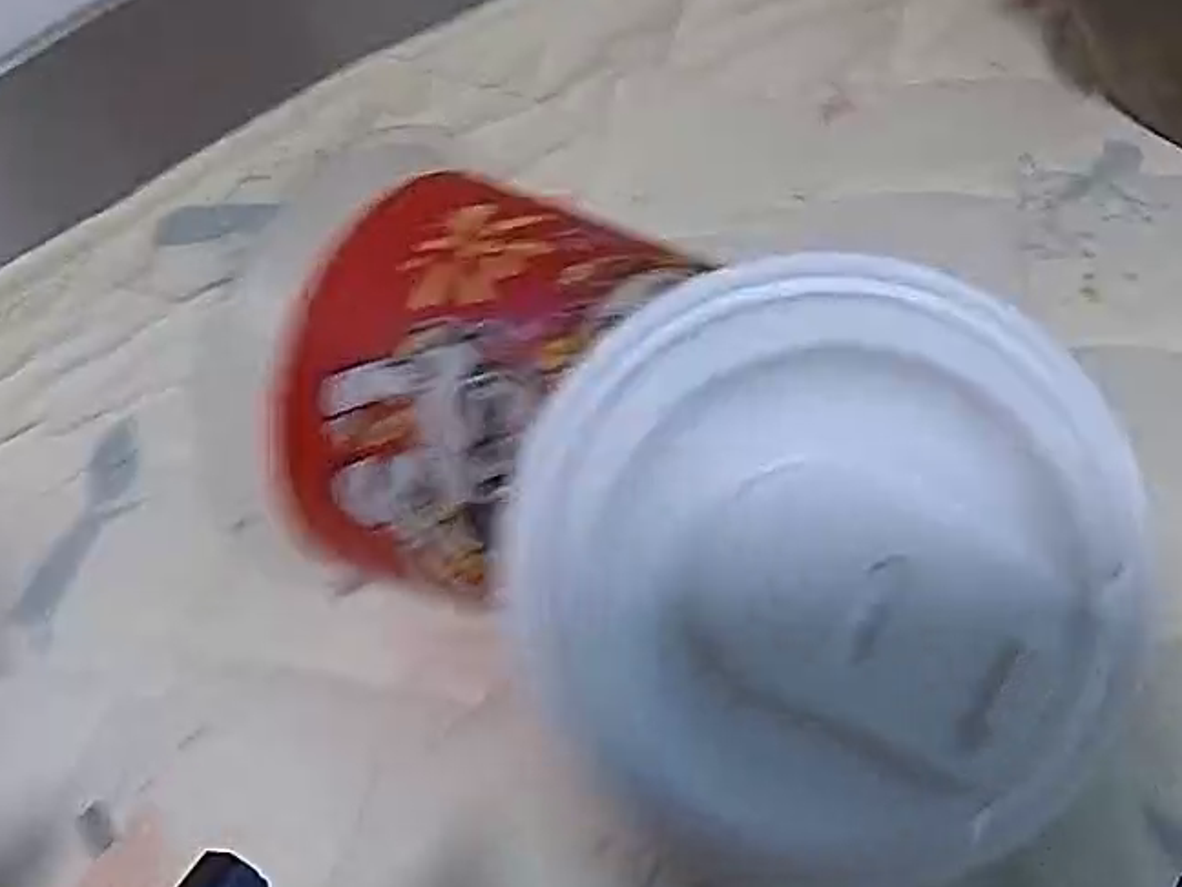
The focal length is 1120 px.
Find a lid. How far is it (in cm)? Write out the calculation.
Location: (823, 537)
Endpoints: (591, 356), (1083, 782)
Span in the image = √((1083 - 591)² + (782 - 356)²) = 651 px
Actual span ≈ 8.9 cm
Distance = focal length · actual span / span in the image = 1120 · 8.9 / 651 = 15.3 cm
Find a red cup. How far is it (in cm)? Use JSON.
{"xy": [458, 298], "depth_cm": 16.6}
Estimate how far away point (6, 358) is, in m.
0.29
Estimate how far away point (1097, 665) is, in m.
0.14
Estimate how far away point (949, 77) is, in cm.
34.0
